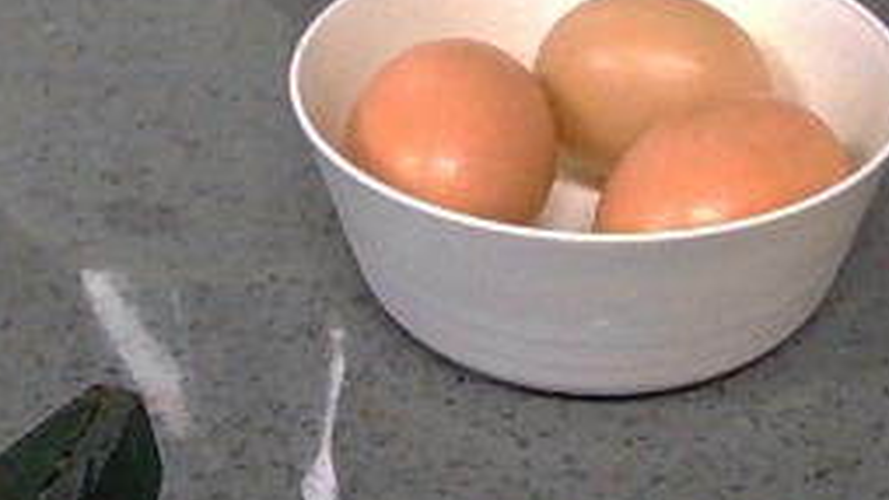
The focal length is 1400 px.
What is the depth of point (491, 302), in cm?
23.5
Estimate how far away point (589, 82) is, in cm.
28.4
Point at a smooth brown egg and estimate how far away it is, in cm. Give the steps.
Position in the image: (740, 155)
Endpoints: (605, 191), (836, 133)
Size in pixels = √((836 - 605)² + (191 - 133)²) = 238 px
True size ≈ 4.5 cm
Depth = focal length · true size / size in pixels = 1400 · 4.5 / 238 = 26.5 cm
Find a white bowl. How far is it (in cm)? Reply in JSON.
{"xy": [554, 309], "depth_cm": 23.2}
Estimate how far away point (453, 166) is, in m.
0.26
